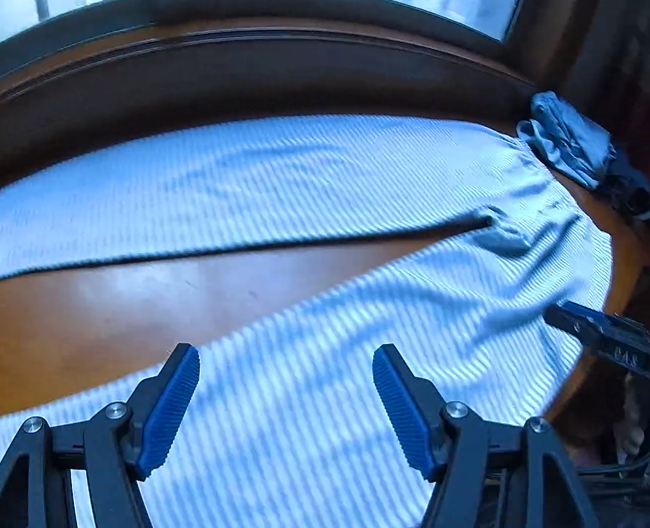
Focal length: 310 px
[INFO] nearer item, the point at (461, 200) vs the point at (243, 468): the point at (243, 468)
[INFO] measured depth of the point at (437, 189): 0.331 m
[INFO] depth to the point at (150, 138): 0.306 m
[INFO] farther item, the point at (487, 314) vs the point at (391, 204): the point at (391, 204)
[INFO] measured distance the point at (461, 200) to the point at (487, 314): 0.146 m
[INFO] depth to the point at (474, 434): 0.066 m
